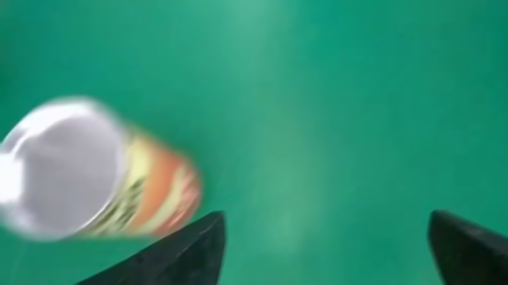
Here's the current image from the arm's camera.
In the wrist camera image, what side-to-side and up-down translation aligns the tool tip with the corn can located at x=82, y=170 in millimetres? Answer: 119 to the left, then 0 up
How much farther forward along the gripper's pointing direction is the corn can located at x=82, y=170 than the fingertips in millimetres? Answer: 55
